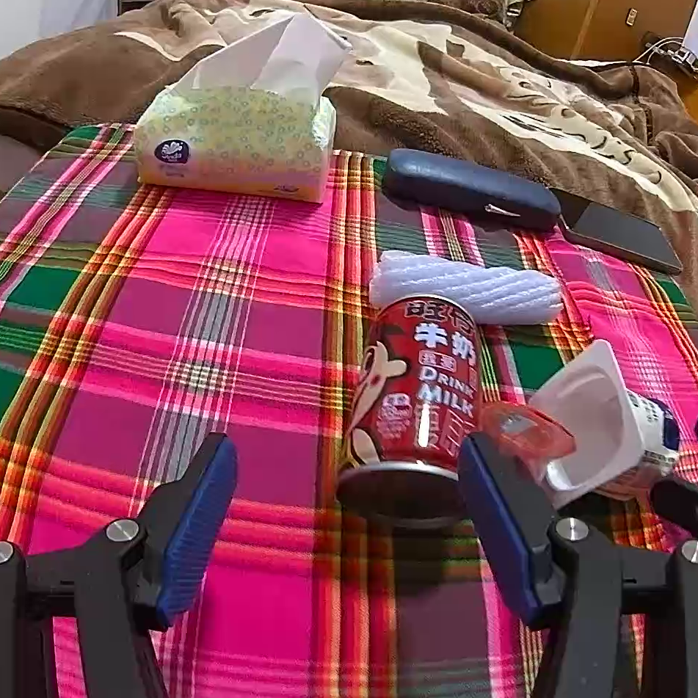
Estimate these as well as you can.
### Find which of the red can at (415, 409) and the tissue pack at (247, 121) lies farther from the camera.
The tissue pack

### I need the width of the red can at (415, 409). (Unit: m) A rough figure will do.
~0.04 meters

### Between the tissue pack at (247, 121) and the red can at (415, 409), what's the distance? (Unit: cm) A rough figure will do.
~22 centimeters

